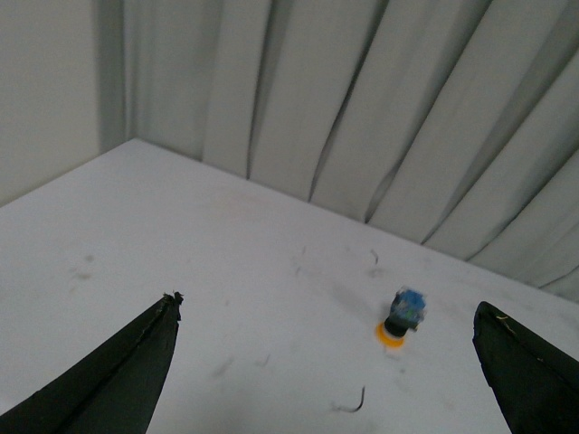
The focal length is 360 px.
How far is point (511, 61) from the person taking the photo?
0.448 meters

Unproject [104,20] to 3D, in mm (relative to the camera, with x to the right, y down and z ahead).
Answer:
(-275, -300, 529)

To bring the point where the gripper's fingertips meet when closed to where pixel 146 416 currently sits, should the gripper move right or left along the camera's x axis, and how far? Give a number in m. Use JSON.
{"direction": "left", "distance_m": 0.043}

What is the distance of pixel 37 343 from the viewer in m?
0.350

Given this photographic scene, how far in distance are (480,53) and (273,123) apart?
0.998 feet

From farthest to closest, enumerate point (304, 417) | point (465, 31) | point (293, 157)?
point (293, 157), point (465, 31), point (304, 417)

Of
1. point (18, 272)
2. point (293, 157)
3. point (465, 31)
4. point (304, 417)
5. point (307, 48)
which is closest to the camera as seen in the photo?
point (304, 417)

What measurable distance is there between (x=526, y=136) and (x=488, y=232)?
0.180 meters

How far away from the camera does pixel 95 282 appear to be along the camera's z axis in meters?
0.423

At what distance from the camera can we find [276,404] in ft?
1.194

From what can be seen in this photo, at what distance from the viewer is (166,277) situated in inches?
18.05

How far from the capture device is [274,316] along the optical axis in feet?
1.494

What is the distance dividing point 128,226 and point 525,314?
0.644 metres

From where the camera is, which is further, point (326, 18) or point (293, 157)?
point (293, 157)

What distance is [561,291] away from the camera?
65.3cm

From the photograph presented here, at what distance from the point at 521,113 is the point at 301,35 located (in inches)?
12.59

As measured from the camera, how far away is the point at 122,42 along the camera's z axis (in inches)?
22.88

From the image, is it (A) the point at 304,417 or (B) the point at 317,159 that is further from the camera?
(B) the point at 317,159

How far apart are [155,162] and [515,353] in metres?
0.669

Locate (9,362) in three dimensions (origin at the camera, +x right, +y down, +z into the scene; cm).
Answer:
(-25.8, 12.9, 32.9)

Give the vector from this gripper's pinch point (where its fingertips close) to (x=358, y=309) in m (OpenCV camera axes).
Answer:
(0.087, 0.100, 0.400)

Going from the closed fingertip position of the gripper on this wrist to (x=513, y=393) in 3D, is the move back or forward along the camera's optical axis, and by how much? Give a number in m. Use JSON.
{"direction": "back", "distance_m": 0.018}

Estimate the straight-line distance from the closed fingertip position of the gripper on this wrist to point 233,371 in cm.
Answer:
31.7

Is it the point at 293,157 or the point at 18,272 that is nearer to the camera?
the point at 18,272

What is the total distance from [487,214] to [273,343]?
41.1cm

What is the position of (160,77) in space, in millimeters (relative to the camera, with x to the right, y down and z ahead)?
(-216, -242, 597)

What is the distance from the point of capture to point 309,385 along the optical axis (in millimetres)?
391
